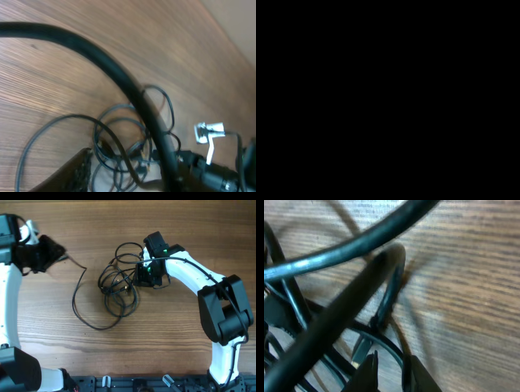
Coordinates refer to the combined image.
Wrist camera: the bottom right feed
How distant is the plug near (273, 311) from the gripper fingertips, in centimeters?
9.5 cm
